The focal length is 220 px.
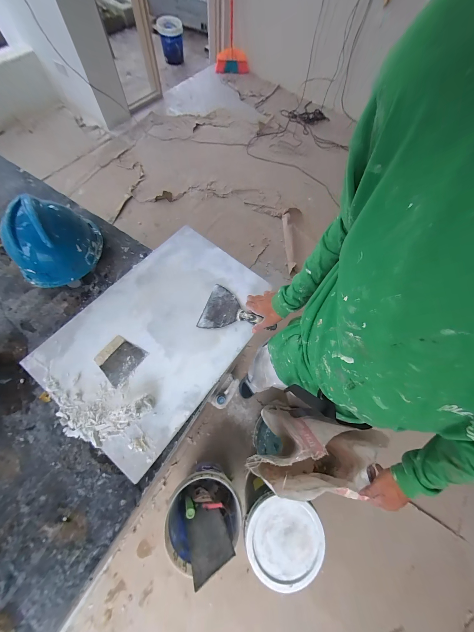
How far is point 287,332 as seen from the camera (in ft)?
1.681

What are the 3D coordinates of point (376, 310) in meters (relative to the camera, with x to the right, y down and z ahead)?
(0.150, -0.007, 0.232)

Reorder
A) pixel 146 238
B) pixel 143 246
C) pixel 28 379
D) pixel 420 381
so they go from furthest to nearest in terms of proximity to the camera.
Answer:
pixel 146 238 → pixel 143 246 → pixel 28 379 → pixel 420 381

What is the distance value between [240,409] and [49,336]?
98.8 centimetres

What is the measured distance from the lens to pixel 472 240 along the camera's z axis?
14.5cm

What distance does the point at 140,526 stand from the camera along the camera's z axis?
3.384 ft

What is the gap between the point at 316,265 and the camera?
451 millimetres

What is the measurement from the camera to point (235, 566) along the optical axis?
3.415ft

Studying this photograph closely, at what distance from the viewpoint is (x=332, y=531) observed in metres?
1.101

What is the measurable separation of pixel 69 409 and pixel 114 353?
0.154m

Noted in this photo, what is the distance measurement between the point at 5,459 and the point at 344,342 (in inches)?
28.64

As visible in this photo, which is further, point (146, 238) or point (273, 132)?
point (273, 132)

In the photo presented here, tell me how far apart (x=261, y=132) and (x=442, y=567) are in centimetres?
321.8

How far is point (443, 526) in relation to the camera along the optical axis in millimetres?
1137

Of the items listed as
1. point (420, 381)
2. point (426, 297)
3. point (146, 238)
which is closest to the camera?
point (426, 297)

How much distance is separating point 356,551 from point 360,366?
4.468 feet

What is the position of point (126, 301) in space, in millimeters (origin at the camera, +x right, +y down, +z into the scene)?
(-314, -41, 611)

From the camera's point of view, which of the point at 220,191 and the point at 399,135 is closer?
the point at 399,135

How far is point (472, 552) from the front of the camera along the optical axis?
106.2 cm

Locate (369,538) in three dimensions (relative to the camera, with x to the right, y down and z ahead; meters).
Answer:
(0.656, 1.105, 1.085)

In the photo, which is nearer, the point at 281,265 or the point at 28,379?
the point at 28,379

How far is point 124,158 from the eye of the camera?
183.0 cm

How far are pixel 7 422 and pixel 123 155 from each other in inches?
85.10
